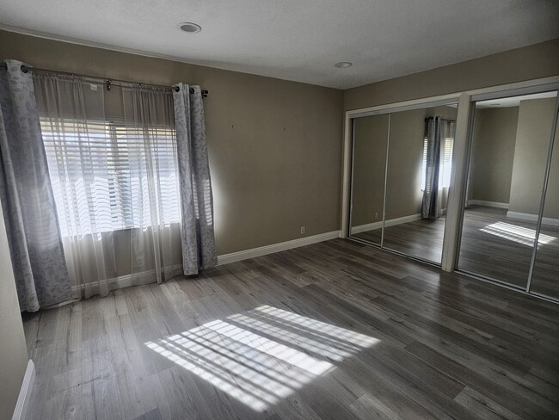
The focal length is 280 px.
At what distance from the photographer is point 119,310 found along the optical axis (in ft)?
9.21

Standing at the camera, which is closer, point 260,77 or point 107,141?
point 107,141

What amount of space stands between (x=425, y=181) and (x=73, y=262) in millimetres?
4883

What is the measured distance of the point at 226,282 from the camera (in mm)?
3428

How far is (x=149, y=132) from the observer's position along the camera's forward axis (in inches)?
124

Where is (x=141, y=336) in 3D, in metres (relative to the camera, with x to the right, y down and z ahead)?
(-1.19, 1.09, 2.40)

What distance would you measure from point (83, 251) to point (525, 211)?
16.6ft

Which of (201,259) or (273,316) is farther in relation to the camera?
(201,259)

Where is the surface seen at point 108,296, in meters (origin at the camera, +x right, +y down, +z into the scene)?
(-1.90, 0.96, 3.08)

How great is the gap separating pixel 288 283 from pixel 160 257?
5.30 feet

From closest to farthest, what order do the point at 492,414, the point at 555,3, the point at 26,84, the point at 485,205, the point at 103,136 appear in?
the point at 492,414
the point at 555,3
the point at 26,84
the point at 103,136
the point at 485,205

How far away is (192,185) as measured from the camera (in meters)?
3.39

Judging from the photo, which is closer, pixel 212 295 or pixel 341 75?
pixel 212 295

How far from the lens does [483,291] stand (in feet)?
10.3

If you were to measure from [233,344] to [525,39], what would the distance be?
12.9 ft

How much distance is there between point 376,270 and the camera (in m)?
3.75

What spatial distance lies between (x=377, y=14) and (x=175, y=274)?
3.48 metres

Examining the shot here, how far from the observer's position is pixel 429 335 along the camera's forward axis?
7.79 feet

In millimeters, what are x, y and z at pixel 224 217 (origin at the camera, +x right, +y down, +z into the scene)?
(-768, 103, 3900)

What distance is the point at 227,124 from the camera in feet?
12.2

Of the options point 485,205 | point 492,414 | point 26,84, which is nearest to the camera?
point 492,414

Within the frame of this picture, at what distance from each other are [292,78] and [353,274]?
2937mm

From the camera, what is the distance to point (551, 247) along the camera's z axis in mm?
3158
